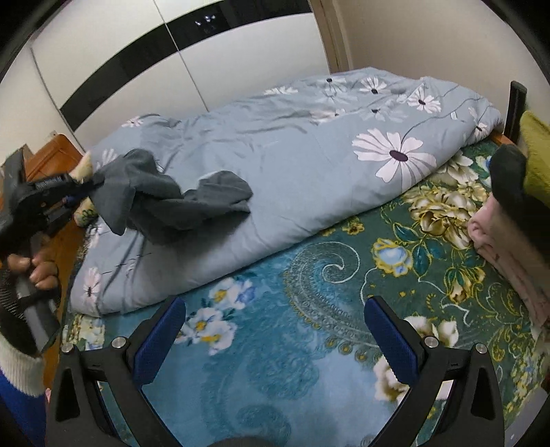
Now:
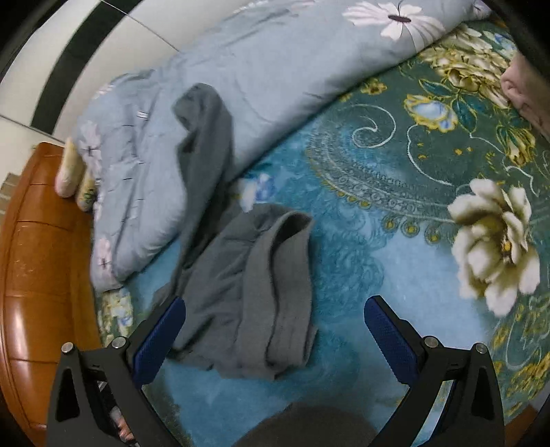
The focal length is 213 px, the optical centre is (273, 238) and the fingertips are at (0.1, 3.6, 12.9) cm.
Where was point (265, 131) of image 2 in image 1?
[257, 249]
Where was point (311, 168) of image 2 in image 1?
[285, 288]
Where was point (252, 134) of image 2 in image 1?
[247, 247]
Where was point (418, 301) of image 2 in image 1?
[340, 398]
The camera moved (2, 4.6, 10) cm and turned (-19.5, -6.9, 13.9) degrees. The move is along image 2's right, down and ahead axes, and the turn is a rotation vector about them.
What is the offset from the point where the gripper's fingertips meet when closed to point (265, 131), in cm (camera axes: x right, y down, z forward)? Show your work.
Same point in image 1: (257, 249)
Lens distortion: too large to triangulate
Estimated depth: about 29.1 cm
Right of the camera: about -1.3 cm
Down from the camera: about -16.0 cm
Offset = (right, down, depth) - fingertips = (-1.3, -16.0, 29.1) - (0.1, 3.6, 12.9) = (-1.4, -19.6, 16.2) cm
Between the fingers? no
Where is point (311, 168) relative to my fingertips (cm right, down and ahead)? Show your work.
Same point in image 1: (285, 288)
Lens distortion: too large to triangulate
Estimated depth: about 28.0 cm
Right of the camera: about 5.2 cm
Down from the camera: about -9.7 cm
Offset = (right, down, depth) - fingertips = (5.2, -9.7, 28.0) - (0.1, 3.6, 12.9) = (5.1, -13.3, 15.1) cm
Between the fingers? no
